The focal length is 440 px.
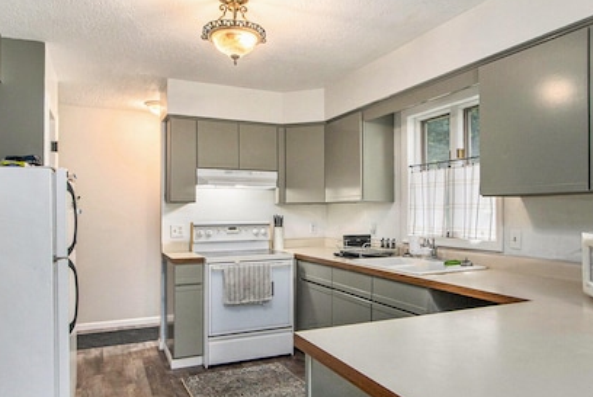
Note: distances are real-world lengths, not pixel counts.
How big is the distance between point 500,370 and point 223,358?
2.88 metres

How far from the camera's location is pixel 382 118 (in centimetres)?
366

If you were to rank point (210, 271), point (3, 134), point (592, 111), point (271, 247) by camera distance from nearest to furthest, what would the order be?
point (592, 111) → point (3, 134) → point (210, 271) → point (271, 247)

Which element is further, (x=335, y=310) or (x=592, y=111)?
(x=335, y=310)

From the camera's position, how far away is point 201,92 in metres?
3.96

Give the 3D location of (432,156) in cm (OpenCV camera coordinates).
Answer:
(102, -31, 335)

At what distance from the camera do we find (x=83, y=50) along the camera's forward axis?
3.19 meters

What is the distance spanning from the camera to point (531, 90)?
2.14 meters

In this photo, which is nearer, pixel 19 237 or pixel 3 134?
pixel 19 237

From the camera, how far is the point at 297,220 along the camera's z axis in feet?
14.5

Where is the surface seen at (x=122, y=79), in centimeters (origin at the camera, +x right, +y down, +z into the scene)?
(-144, -98, 383)

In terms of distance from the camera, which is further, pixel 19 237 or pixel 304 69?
pixel 304 69

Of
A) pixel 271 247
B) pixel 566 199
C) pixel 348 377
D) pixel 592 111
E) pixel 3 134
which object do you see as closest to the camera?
pixel 348 377

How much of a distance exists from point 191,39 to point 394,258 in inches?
80.6

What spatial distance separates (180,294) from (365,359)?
8.87 feet

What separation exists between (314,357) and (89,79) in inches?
137

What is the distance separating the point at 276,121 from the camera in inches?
166

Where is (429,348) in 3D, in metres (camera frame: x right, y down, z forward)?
(0.33, 0.37, 1.07)

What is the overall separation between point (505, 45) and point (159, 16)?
191 cm

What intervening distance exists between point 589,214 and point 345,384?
1759 mm

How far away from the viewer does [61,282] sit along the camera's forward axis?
2.40 m

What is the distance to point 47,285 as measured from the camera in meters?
2.30

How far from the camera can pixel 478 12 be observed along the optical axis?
248 cm
